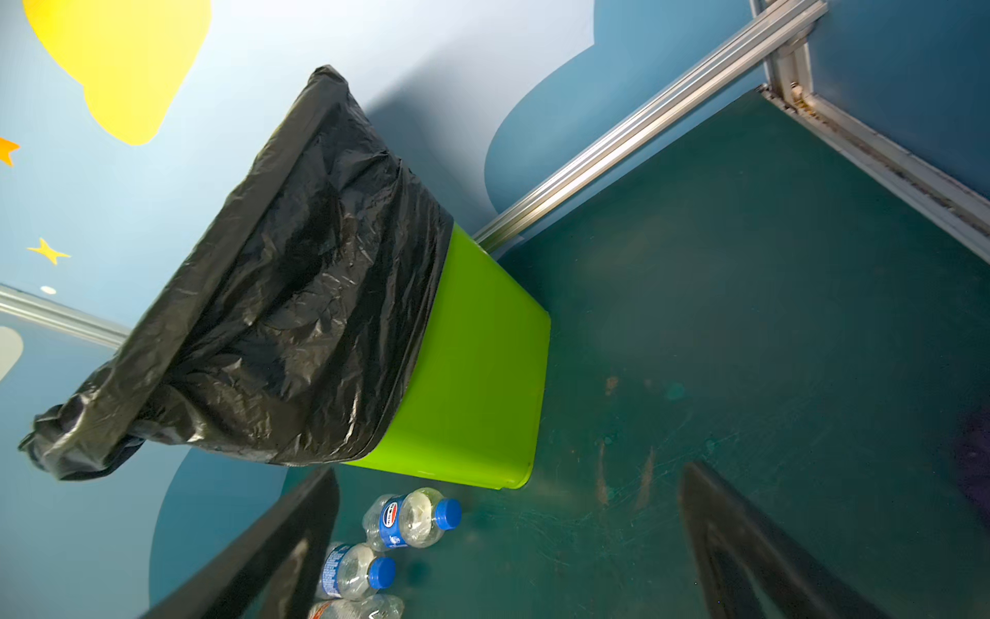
what correction lines the end effector up with the blue-capped bottles at [412, 517]? horizontal and vertical
(Unit: centimetres)
Answer: Needs 10.3 cm left and 34.9 cm down to point at the blue-capped bottles at [412, 517].
teleop check: sideways distance from claw to the lime-green bin at [481, 375] in centimetres?
Answer: It comes to 1.2 cm left.
Tell me the along-axis distance from the gripper's tips to the blue-capped bottles at [412, 517]. (Unit: centimetres)
Answer: Something like 20.8 cm.
Would the lime-green bin at [481, 375] remain out ahead of the end effector after it moves 40 cm forward? (Y/N)
Answer: N
